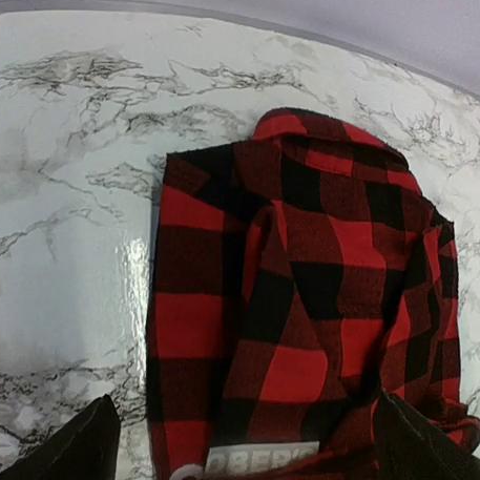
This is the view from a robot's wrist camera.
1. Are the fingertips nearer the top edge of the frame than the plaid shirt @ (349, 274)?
no
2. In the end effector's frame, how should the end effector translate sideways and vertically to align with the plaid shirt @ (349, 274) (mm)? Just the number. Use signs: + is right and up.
[+67, -29]
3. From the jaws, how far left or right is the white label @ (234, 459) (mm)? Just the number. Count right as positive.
-6
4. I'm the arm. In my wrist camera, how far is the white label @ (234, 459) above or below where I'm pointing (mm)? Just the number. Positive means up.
-109
